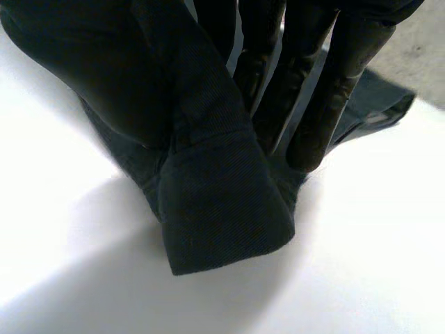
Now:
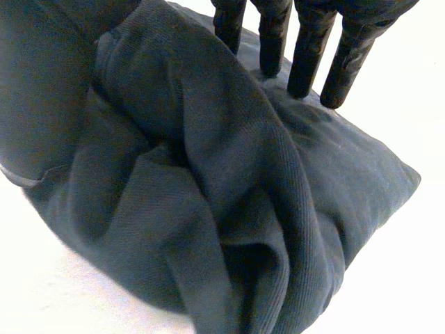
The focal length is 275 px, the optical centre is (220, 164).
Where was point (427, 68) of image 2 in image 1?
out of view
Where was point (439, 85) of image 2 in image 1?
out of view
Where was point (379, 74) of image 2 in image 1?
out of view
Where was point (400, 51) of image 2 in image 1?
out of view
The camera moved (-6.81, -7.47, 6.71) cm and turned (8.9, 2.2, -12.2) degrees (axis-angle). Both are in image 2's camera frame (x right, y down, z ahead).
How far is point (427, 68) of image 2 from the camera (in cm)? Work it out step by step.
In image 1: out of view, so can't triangulate
Depth by eye ≈ 55.5 cm
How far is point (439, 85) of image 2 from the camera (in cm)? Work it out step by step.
In image 1: out of view, so can't triangulate
Depth by eye ≈ 54.5 cm
